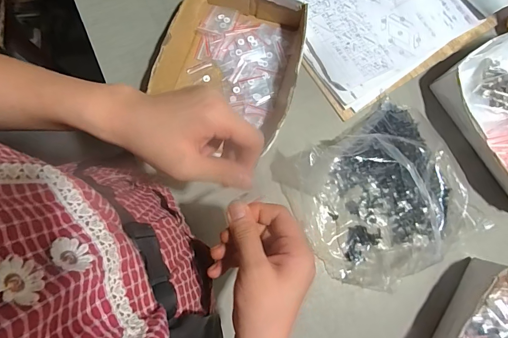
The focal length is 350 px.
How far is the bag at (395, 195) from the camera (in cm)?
44.7
